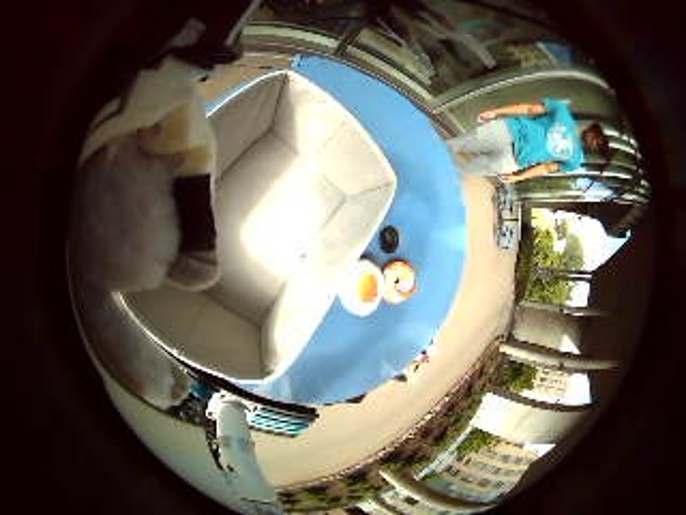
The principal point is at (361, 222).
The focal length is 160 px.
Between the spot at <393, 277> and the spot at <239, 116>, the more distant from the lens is the spot at <393, 277>.
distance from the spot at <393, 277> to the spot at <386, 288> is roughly 3.1 cm
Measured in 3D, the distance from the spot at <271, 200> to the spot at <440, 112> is 232.8 cm.
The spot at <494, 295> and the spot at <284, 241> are 546.1 cm apart.
